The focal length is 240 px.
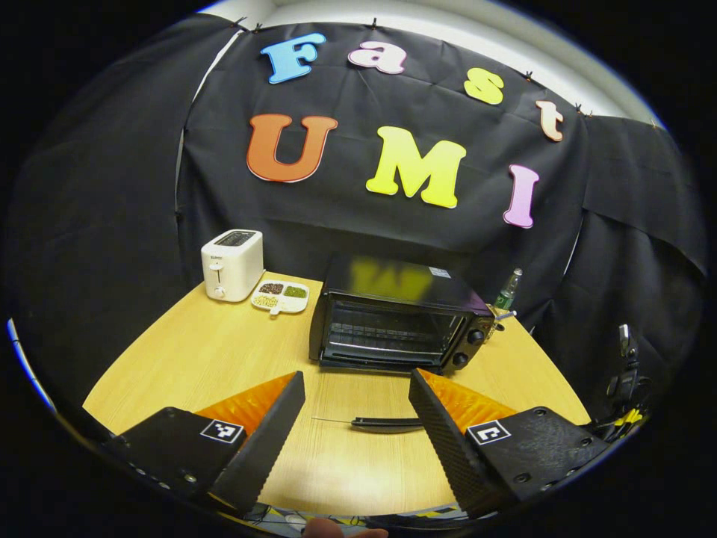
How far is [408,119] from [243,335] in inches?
35.22

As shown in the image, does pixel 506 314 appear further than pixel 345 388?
Yes

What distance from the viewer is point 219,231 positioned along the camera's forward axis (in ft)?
2.527

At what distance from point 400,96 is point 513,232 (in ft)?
2.364

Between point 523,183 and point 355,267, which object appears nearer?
point 355,267

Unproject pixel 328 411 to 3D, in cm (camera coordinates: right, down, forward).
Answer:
(-5.1, 26.3, 32.3)

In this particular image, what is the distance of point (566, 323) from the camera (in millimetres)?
723

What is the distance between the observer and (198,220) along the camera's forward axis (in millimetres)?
734

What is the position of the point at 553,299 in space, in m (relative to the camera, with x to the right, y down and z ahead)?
(0.903, 0.151, 0.825)

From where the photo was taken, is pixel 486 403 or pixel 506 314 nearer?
pixel 486 403

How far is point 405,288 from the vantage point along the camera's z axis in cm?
41.3

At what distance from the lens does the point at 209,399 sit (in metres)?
0.280

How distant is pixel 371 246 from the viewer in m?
0.818

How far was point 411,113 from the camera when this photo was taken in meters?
0.661

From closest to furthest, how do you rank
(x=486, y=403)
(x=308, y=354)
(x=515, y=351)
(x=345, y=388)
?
(x=486, y=403)
(x=345, y=388)
(x=308, y=354)
(x=515, y=351)

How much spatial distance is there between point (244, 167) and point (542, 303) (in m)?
1.391

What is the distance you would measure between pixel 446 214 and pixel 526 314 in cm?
65.3

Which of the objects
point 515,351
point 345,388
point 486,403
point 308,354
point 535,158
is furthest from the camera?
point 535,158

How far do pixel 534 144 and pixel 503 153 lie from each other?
0.172 metres

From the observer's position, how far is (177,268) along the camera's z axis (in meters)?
0.733

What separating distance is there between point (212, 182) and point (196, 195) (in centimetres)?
8.8

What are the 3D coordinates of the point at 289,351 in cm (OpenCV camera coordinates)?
(-14.1, 18.8, 44.2)

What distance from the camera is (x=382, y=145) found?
27.85 inches
